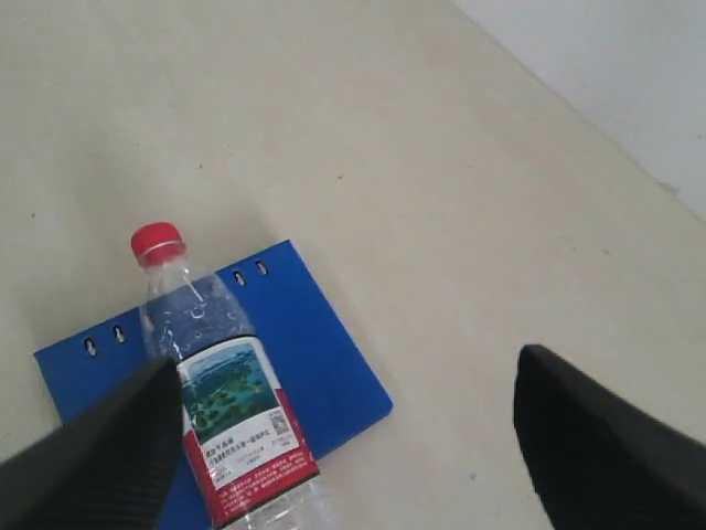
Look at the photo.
Q: The surface at (51,177) is how far from the camera? A rough figure will do. Don't use digits.
A: Four hundred fifty-six millimetres
Q: The surface at (450,325) is how far from the camera? A rough figure will do. Don't use digits.
A: Four hundred thirty-seven millimetres
Q: The surface at (435,21) is how far from the camera? A rough figure will do. Don't use digits.
A: Six hundred eighty-two millimetres
